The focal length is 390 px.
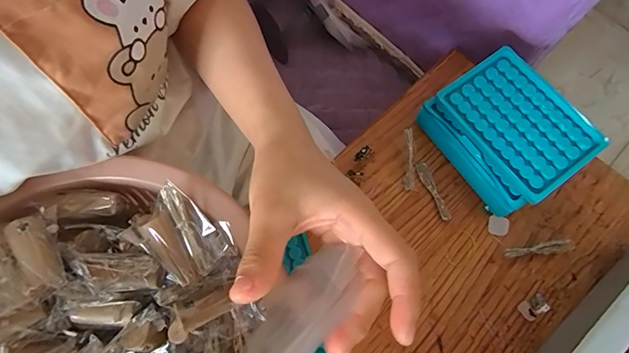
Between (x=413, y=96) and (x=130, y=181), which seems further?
(x=413, y=96)

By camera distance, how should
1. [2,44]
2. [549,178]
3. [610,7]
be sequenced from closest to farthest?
[2,44], [549,178], [610,7]

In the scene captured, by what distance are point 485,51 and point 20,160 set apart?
1.448ft

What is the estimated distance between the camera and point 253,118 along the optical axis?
0.246 m

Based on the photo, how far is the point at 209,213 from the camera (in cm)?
26.6

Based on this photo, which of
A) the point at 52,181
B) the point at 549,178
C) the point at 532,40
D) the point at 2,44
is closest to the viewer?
the point at 2,44

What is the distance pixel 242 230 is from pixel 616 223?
37.8 cm

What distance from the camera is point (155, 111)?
0.987 feet

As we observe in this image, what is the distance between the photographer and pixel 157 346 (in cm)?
27.5

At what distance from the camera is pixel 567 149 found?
342mm

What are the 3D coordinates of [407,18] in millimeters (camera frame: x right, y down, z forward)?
(119, -202, 485)

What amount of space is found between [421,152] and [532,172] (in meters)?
0.109

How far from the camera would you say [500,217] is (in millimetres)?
377

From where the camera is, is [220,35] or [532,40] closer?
[220,35]

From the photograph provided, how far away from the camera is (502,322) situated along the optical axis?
0.350m

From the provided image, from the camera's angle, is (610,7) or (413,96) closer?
(413,96)

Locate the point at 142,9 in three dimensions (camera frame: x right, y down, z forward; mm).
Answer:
(-103, -100, 235)

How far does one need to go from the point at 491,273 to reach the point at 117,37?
1.178 feet

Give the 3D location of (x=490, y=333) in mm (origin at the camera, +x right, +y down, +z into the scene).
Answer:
(161, 144, 348)

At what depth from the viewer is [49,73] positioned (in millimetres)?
213

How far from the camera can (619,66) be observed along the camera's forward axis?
3.613 ft

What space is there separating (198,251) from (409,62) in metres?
0.404

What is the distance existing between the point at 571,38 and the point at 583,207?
1052 mm
